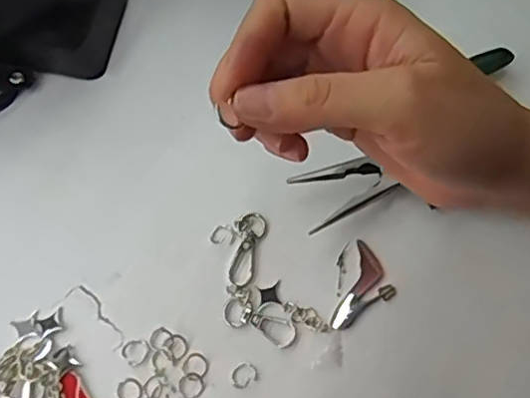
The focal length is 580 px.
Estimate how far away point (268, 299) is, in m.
0.304
